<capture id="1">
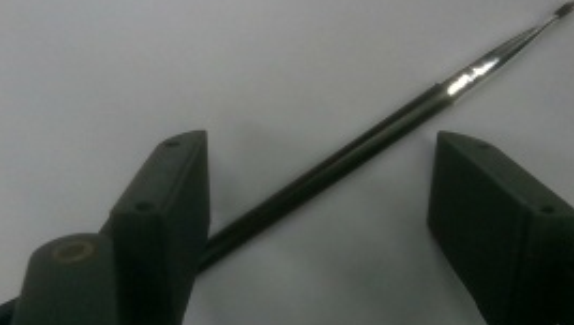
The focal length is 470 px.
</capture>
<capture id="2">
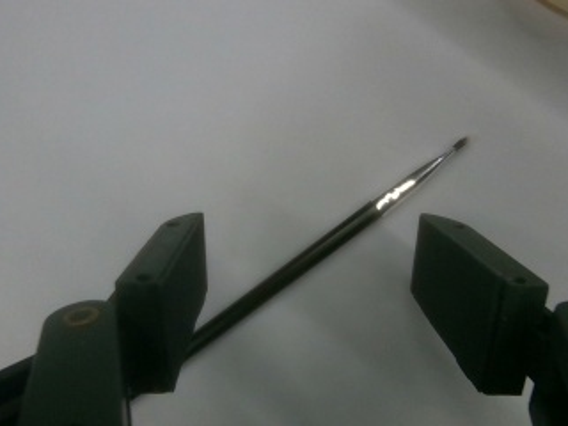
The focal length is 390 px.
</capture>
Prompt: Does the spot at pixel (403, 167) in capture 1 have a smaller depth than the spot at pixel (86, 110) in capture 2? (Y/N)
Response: Y.

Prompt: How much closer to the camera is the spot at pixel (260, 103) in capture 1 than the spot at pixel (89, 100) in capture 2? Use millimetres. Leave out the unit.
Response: 22

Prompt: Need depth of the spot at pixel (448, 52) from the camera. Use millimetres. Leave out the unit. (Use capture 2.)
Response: 131

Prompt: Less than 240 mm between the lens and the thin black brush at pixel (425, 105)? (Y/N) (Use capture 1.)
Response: Y.

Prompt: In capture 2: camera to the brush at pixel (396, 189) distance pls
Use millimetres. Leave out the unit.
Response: 126

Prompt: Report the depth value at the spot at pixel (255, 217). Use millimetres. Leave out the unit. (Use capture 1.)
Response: 115

